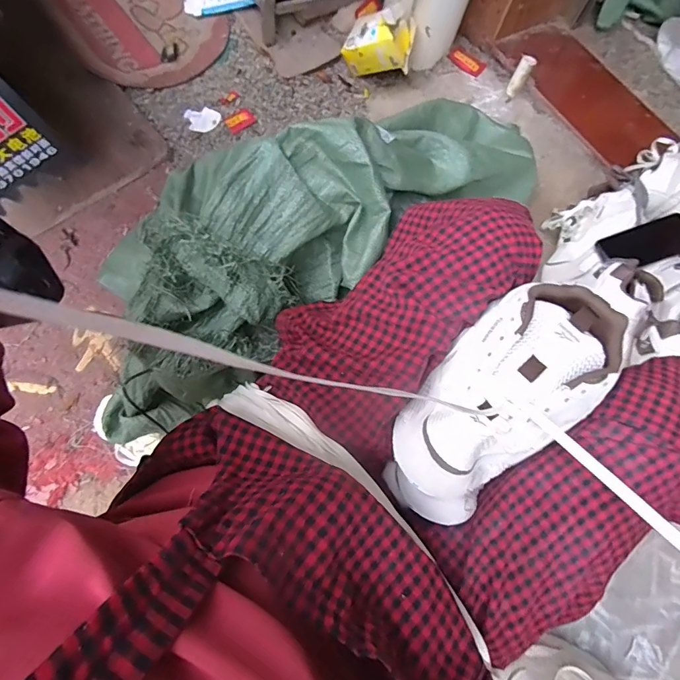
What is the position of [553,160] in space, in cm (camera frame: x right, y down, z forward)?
(46.0, -38.8, 91.4)

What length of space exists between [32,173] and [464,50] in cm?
96.4

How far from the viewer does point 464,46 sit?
101.2cm

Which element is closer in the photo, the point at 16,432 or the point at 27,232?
the point at 16,432

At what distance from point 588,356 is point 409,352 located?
5.68 inches

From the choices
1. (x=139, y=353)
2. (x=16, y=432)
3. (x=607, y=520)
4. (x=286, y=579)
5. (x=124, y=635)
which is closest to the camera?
(x=124, y=635)

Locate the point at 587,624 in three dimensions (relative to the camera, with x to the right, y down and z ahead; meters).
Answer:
(0.393, 0.450, 0.672)

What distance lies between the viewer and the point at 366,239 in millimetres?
543

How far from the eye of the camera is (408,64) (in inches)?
39.69

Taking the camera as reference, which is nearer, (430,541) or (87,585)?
(87,585)

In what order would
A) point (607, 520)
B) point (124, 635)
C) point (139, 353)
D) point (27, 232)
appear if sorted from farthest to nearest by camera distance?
point (27, 232)
point (139, 353)
point (607, 520)
point (124, 635)

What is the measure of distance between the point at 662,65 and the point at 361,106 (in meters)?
0.72

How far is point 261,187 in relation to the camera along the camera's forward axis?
1.640 feet

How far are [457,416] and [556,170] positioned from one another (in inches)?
31.06

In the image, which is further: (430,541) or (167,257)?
(167,257)

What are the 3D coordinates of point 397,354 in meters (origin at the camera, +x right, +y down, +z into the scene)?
(0.050, 0.013, 0.374)

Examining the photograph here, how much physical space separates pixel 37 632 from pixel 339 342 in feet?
0.97

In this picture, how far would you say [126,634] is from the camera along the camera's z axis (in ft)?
0.57

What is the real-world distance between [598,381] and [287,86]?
992mm

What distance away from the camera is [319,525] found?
0.27m

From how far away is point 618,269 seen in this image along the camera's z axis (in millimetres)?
628

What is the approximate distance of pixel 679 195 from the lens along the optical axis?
746 millimetres

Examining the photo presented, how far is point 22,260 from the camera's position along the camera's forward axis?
0.17 m
